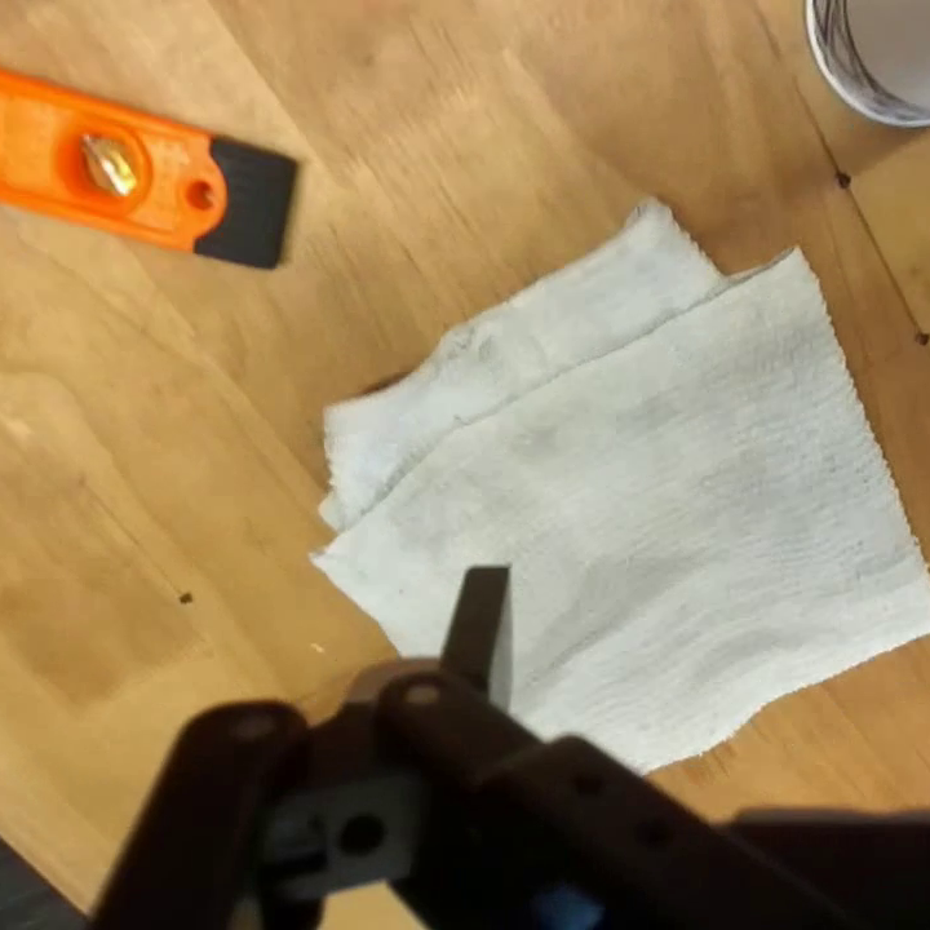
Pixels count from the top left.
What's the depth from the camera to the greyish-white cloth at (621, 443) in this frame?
Around 0.357 meters.

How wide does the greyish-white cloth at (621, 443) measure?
Around 0.209 meters.

